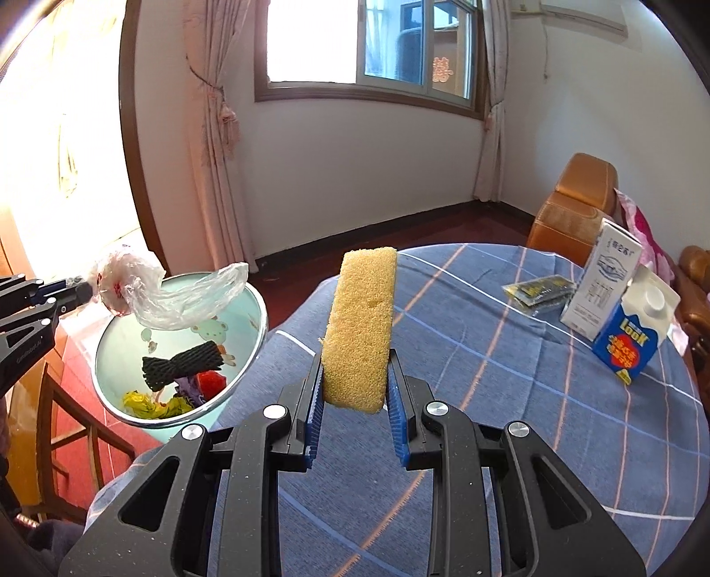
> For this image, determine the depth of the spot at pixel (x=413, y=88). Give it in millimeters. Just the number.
1332
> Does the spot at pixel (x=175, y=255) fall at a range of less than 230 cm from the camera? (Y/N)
Y
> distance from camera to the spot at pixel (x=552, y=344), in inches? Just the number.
8.9
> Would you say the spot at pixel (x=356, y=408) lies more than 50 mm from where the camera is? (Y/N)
Y
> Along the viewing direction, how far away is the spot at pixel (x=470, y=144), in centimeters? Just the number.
182.7
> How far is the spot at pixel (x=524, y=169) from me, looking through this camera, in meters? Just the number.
1.875
